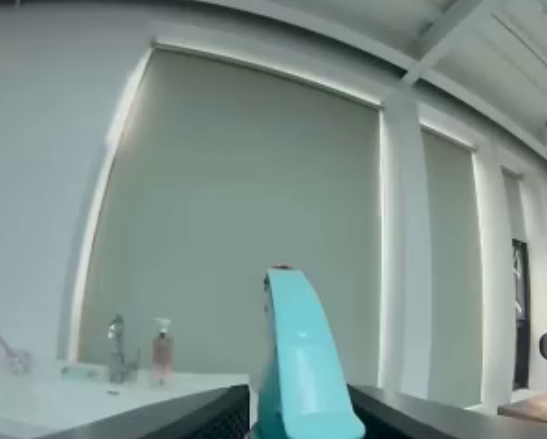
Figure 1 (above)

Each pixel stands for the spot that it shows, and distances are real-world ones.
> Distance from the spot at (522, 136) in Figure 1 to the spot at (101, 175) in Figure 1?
Just about 321 cm.
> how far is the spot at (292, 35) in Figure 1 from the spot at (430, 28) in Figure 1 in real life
Roughly 91 cm in a straight line.
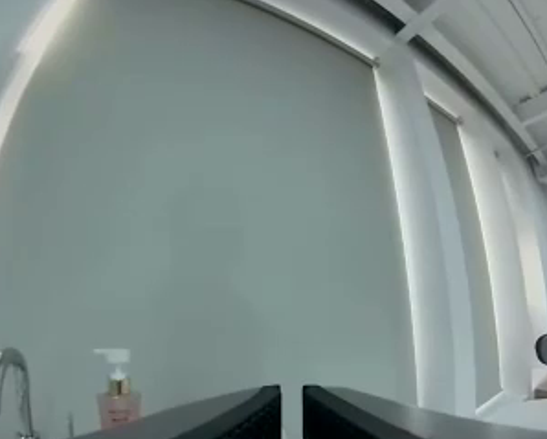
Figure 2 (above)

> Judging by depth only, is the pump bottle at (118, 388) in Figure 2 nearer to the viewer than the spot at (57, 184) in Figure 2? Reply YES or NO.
YES.
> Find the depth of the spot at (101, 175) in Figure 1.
Somewhere near 123 cm.
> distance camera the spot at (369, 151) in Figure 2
The spot at (369, 151) in Figure 2 sits about 128 cm away.
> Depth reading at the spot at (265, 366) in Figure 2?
I'd estimate 73 cm.
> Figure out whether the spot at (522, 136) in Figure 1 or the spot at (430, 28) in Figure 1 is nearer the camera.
Pretty sure it's the spot at (430, 28) in Figure 1.
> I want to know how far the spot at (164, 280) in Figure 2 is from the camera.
The camera is 69 cm from the spot at (164, 280) in Figure 2.
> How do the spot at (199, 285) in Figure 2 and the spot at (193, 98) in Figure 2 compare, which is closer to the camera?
Closer: the spot at (199, 285) in Figure 2
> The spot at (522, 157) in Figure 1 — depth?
Estimated at 211 cm.
